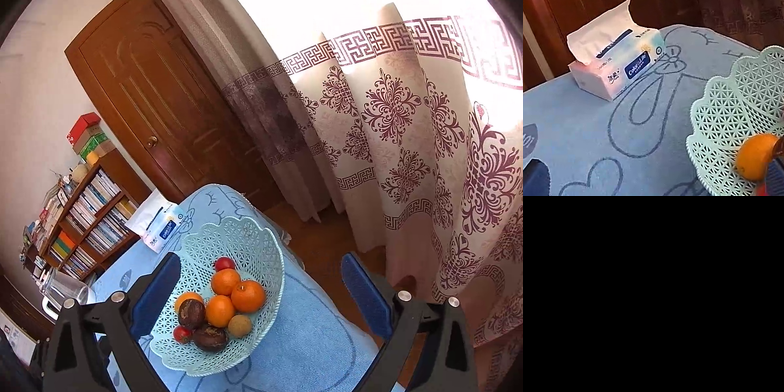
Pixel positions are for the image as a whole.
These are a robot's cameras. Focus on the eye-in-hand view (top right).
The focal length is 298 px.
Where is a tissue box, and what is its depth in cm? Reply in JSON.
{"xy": [617, 70], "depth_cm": 40.9}
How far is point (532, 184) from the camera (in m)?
0.09
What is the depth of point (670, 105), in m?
0.36
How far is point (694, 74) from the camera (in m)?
0.40
